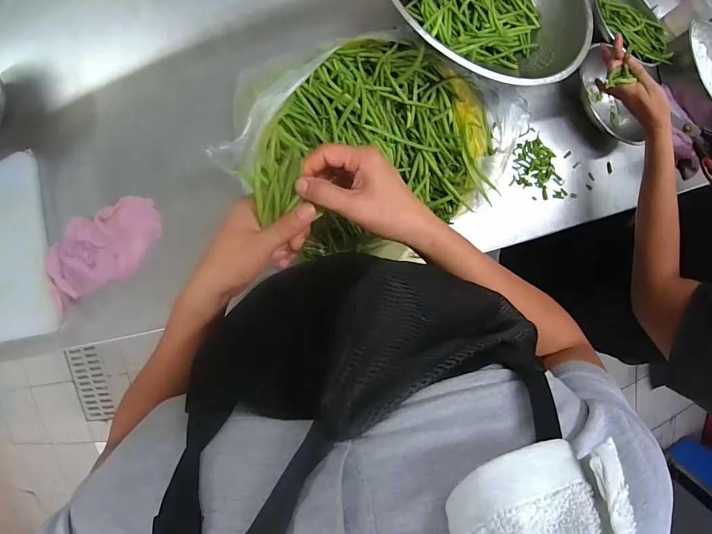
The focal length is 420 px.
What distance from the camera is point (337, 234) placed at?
0.55 meters

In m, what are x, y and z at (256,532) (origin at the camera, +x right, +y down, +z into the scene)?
(-0.039, 0.123, 0.159)

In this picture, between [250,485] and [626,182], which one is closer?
[250,485]

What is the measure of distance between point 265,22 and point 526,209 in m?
0.51

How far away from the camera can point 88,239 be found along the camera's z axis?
0.57 meters

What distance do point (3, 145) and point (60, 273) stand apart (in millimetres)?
342

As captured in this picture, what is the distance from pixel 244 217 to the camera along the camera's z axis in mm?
380

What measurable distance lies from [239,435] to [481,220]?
0.50 meters

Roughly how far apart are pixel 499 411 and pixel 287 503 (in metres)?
0.12

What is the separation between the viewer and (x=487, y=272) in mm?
391

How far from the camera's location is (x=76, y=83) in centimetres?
57.6

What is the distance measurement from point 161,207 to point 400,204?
42.6cm

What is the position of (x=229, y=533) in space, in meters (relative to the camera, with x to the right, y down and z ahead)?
(-0.052, 0.127, 0.161)

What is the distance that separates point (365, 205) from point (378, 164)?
0.04 m

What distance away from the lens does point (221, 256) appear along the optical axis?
37.4 centimetres

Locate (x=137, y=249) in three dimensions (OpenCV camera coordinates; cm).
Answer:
(-34.1, -2.6, 58.8)

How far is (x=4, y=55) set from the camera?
0.58 metres

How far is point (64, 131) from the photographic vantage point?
1.918 feet

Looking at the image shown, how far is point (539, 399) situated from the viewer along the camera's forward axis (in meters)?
0.20
